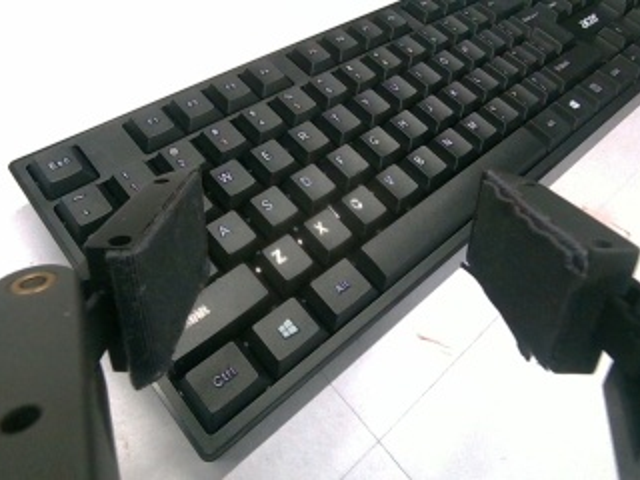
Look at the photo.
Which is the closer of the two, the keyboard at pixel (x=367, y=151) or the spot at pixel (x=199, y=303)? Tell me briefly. The spot at pixel (x=199, y=303) is the nearer one.
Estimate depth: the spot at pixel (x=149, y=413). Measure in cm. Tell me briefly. 13.2 cm or so.
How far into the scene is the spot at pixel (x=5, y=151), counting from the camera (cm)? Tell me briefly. That's 17.5 cm.
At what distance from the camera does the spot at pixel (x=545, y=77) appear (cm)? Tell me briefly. About 22.8 cm.
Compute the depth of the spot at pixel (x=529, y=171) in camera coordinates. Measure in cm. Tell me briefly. 19.6 cm or so.
